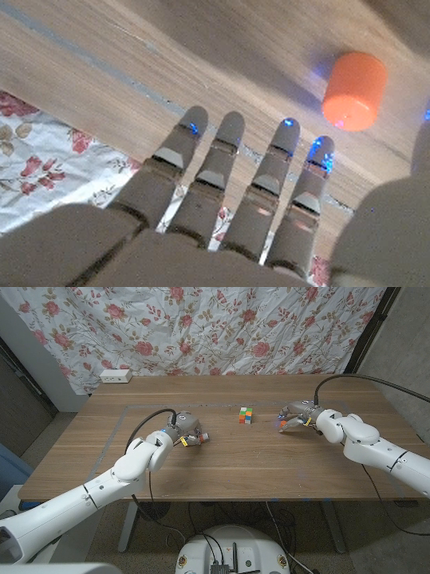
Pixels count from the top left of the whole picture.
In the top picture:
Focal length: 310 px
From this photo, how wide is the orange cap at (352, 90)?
approx. 1.0 in
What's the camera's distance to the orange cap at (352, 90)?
approx. 5.7 in
